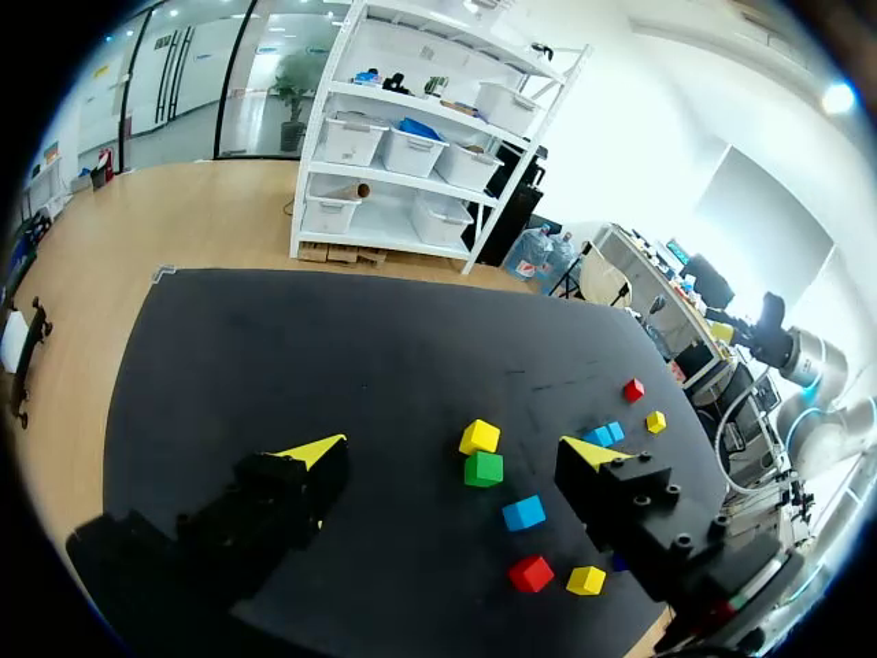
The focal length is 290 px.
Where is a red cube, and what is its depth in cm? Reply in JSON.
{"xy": [530, 575], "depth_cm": 19.7}
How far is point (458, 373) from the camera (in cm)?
37.3
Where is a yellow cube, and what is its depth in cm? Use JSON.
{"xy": [480, 437], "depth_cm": 28.7}
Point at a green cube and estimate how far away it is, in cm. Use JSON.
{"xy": [483, 465], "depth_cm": 26.7}
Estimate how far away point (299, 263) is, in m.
1.414
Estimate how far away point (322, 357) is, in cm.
30.5
